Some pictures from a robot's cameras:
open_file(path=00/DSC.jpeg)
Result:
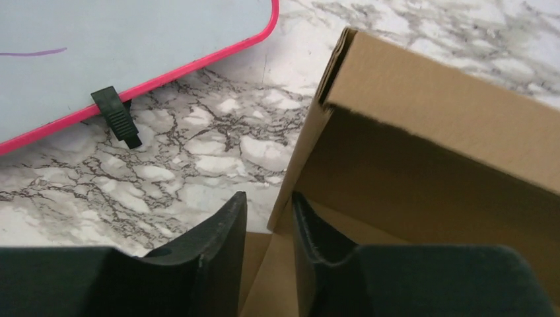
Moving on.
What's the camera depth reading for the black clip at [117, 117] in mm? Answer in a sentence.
The distance from the camera to the black clip at [117, 117] comes out to 169 millimetres.
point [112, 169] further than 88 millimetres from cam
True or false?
True
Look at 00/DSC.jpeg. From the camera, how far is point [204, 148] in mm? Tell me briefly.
From the lens, point [204, 148] is about 201 millimetres away.
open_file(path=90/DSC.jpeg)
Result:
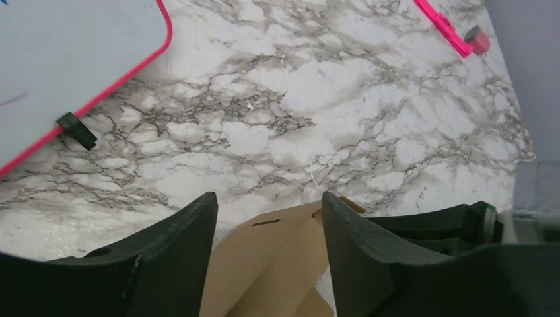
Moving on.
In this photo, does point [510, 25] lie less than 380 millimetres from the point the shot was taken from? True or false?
False
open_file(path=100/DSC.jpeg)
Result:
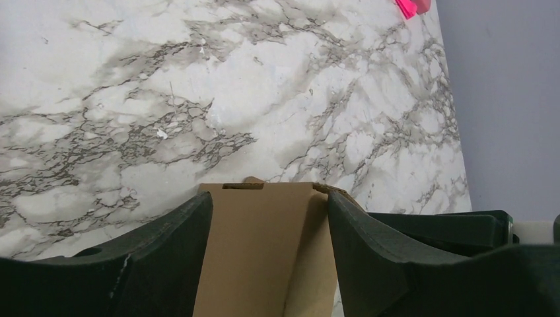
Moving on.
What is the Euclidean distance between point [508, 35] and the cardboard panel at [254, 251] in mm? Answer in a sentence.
Point [508, 35] and the cardboard panel at [254, 251] sit about 697 millimetres from each other.
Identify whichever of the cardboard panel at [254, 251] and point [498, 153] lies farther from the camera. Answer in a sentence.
Looking at the cardboard panel at [254, 251] and point [498, 153], the one further back is point [498, 153].
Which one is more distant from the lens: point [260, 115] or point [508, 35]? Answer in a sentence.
Seen from the camera, of point [260, 115] and point [508, 35] the further one is point [508, 35].
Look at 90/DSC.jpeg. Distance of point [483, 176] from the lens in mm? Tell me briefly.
The camera sees point [483, 176] at a depth of 516 millimetres.
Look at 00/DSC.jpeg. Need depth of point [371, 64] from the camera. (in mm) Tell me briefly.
In camera coordinates, point [371, 64] has a depth of 82 millimetres.
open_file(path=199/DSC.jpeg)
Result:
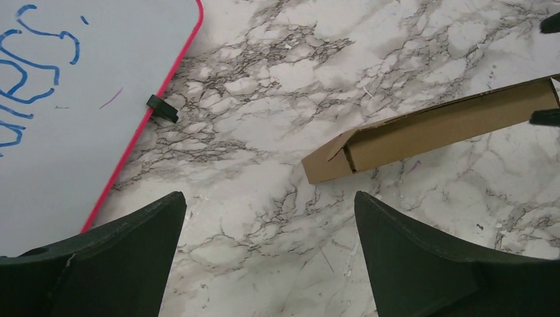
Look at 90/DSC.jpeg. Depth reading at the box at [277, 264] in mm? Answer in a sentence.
The picture puts the box at [277, 264] at a depth of 170 millimetres.
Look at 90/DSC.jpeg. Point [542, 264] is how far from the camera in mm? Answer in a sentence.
Relative to the camera, point [542, 264] sits at a depth of 33 millimetres.
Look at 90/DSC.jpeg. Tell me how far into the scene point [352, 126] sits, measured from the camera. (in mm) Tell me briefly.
Looking through the camera, point [352, 126] is about 410 millimetres away.
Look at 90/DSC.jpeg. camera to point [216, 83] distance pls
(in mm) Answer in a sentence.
From where the picture was taken, point [216, 83] is about 337 millimetres away.
